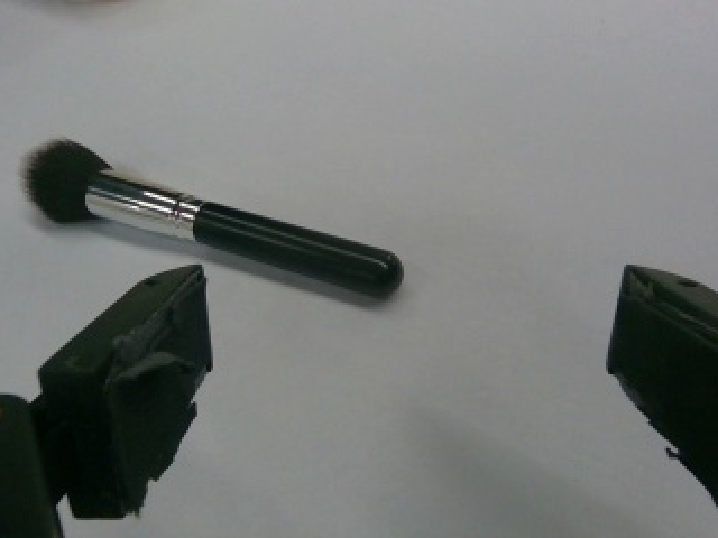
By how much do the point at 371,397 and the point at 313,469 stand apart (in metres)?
0.028

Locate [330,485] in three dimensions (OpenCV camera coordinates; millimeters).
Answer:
(-8, 62, 139)

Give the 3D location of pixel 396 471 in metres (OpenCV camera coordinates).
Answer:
(0.011, 0.058, 0.140)

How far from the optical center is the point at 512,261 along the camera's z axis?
0.178m

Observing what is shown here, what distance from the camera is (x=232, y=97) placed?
257 millimetres

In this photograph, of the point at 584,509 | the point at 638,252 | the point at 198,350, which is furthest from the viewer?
the point at 638,252

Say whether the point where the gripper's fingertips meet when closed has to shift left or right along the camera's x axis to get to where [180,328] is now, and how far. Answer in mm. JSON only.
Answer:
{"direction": "left", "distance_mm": 40}

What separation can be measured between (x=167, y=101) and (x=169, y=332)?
21.8cm

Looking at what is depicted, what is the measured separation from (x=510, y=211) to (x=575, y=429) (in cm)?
8.6

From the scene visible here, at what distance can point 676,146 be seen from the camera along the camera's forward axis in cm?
20.3

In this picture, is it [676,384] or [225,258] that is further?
[225,258]

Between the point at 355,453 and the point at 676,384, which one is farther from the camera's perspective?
the point at 355,453

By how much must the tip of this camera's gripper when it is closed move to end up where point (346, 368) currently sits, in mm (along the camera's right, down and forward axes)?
(-14, 26, 48)

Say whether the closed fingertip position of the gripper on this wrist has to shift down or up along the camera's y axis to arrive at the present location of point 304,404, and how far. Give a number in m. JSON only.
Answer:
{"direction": "down", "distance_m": 0.037}

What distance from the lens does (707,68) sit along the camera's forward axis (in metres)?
0.233

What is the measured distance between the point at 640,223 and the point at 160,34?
0.958ft

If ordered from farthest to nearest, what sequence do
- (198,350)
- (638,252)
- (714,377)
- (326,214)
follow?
1. (326,214)
2. (638,252)
3. (198,350)
4. (714,377)

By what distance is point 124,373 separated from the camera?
67 mm

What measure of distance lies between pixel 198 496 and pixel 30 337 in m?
0.093

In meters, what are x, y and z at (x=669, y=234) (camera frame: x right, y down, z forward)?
(0.115, -0.013, 0.178)

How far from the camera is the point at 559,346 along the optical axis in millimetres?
158

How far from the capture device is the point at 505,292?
171 mm

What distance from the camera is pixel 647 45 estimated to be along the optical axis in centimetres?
24.9

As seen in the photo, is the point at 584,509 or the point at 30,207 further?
the point at 30,207

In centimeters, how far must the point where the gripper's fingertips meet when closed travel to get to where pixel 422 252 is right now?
7.5

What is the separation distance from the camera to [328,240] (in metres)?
0.173
